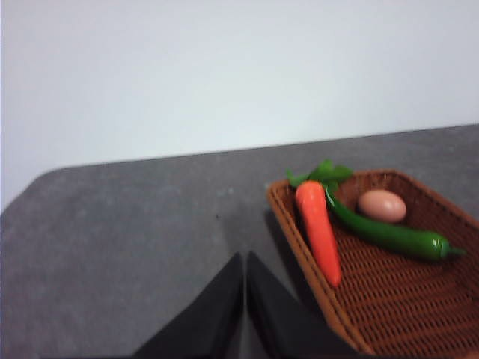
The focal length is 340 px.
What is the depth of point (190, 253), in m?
0.430
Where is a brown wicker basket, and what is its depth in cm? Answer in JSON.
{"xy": [397, 304], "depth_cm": 32.3}
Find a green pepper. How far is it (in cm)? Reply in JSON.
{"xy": [424, 244], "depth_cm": 35.6}
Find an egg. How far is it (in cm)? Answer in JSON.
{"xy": [382, 205], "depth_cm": 42.5}
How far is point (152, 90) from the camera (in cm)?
68.9
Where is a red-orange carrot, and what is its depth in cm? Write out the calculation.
Position in the image: (310, 192)
Endpoints: (307, 237), (332, 231)
Apparent size = sqrt((332 - 307)^2 + (237 - 231)^2) = 26 px
Real size ≈ 2.9 cm
Depth = focal length * real size / apparent size = 340 * 2.9 / 26 = 37.9 cm
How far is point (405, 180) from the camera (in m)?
0.453
